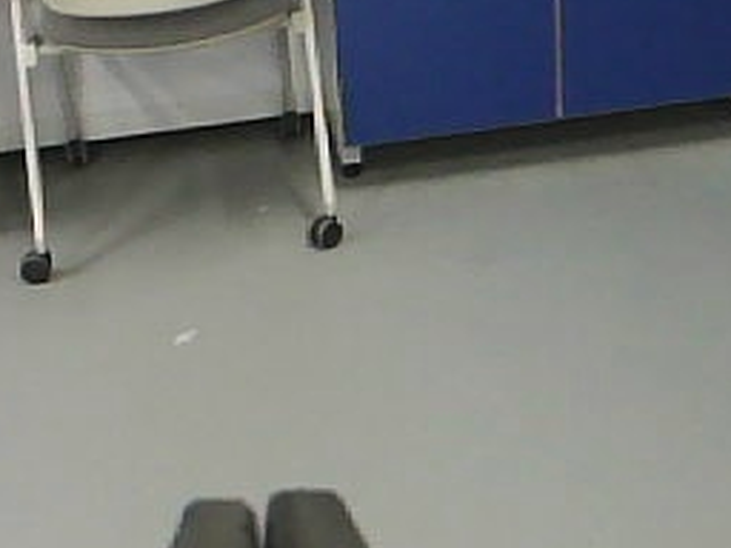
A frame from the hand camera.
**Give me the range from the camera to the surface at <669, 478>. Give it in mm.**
Roughly 1699 mm from the viewpoint.

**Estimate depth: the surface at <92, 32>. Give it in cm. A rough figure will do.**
Roughly 220 cm.

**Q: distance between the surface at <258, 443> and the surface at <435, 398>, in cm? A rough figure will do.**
Close to 25 cm.

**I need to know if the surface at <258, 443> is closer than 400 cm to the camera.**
Yes.

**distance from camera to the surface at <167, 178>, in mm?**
Estimated at 2618 mm.

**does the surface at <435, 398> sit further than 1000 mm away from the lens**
Yes.

